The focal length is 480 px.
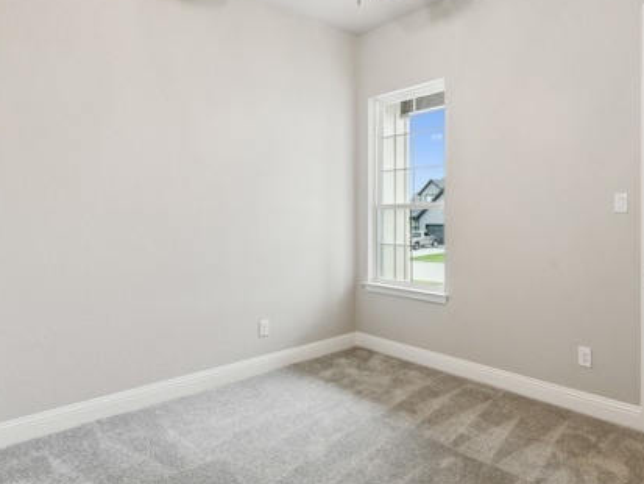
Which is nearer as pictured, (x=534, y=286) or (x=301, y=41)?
(x=534, y=286)

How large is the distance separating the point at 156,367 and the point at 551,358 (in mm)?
2507

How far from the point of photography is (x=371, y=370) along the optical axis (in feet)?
12.0

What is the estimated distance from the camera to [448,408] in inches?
116

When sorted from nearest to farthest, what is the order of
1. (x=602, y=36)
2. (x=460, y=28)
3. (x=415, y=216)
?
(x=602, y=36) → (x=460, y=28) → (x=415, y=216)

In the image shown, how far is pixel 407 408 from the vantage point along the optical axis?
2970 mm

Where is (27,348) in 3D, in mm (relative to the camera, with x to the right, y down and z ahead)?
(-1578, 566, 2735)

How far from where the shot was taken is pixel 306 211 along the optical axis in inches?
154

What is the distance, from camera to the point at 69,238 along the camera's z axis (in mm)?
2830

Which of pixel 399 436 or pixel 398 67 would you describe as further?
pixel 398 67

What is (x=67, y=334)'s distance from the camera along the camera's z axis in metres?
2.86

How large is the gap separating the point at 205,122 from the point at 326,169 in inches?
44.8

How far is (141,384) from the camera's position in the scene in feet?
10.3

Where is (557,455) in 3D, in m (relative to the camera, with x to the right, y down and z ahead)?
(1.18, 1.05, 2.37)

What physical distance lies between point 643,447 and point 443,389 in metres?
1.17

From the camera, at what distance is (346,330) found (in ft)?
14.0

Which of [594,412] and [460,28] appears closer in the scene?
[594,412]

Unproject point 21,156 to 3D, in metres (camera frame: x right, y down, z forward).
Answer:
(-1.61, -0.46, 2.65)

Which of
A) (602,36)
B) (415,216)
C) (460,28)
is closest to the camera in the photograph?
(602,36)

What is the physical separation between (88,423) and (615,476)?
9.10 ft

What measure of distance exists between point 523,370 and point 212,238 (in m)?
2.28

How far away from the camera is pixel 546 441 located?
8.22 feet

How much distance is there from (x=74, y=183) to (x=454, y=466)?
2.54 metres
